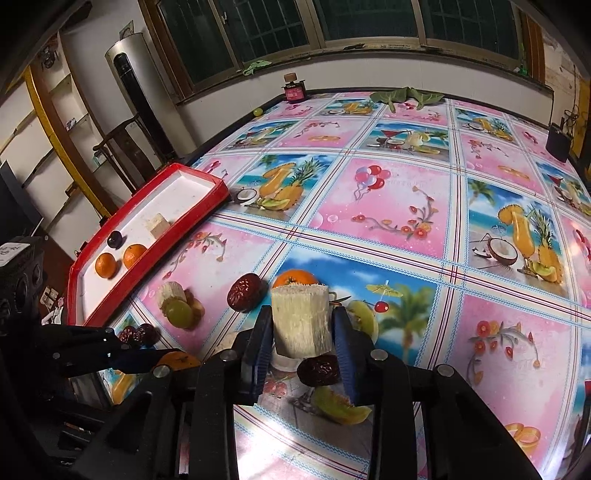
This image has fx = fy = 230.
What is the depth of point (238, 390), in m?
0.068
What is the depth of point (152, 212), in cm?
31.8
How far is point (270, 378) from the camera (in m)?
0.134
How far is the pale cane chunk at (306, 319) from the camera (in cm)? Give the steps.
True span ≈ 2.7 cm
Endpoints: (273, 322), (329, 318)
Span in the image = √((329 − 273)² + (322 − 318)²) = 56 px
Distance from the camera = focal length × true span ÷ span in the image = 230 × 2.7 ÷ 56 = 11.1 cm
